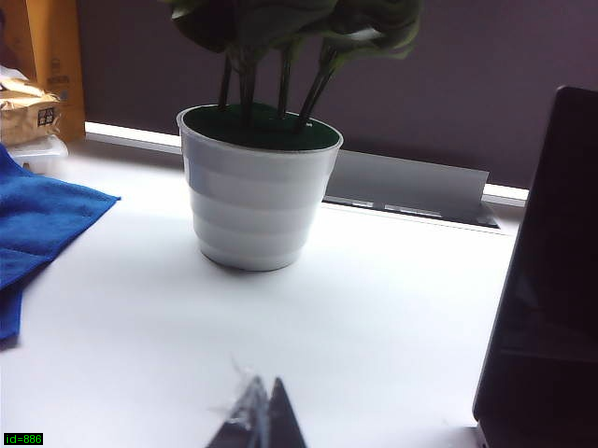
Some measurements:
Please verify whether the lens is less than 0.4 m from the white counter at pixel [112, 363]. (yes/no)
yes
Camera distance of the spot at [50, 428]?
0.242 m
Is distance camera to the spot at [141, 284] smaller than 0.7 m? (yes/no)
yes
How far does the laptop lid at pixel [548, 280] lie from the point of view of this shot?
0.236 m
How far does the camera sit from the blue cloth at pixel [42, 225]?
0.428 m
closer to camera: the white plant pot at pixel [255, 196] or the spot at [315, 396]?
the spot at [315, 396]
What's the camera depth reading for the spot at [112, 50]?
0.648 m
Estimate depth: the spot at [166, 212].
0.504 m
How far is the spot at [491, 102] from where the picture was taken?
0.657 m
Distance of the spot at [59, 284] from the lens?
0.358 m
